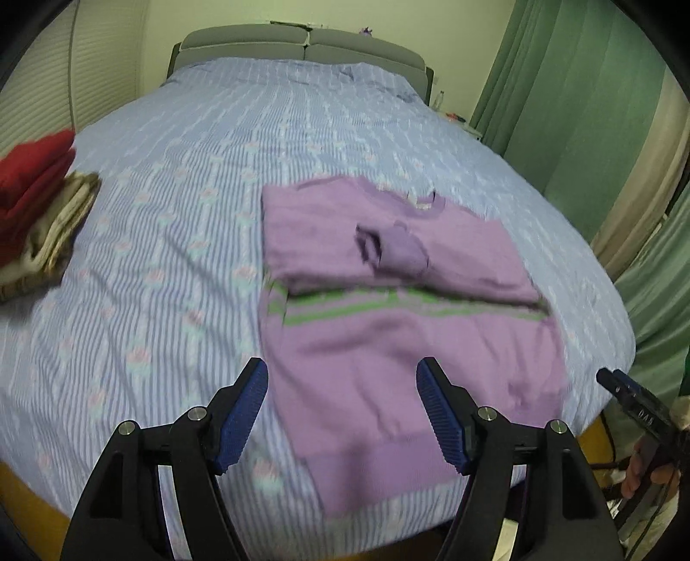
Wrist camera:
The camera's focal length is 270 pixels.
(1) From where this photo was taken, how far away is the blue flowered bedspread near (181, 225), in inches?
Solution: Seen from the camera, the blue flowered bedspread near (181, 225) lies at a depth of 9.8 in.
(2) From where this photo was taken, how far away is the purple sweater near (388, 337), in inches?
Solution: Seen from the camera, the purple sweater near (388, 337) lies at a depth of 8.9 in.
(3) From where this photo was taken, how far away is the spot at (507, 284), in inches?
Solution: Seen from the camera, the spot at (507, 284) lies at a depth of 11.7 in.
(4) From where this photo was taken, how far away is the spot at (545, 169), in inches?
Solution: Seen from the camera, the spot at (545, 169) lies at a depth of 47.0 in.
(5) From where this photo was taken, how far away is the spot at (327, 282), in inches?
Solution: Seen from the camera, the spot at (327, 282) lies at a depth of 9.3 in.
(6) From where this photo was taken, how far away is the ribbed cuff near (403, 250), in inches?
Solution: Seen from the camera, the ribbed cuff near (403, 250) lies at a depth of 10.2 in.
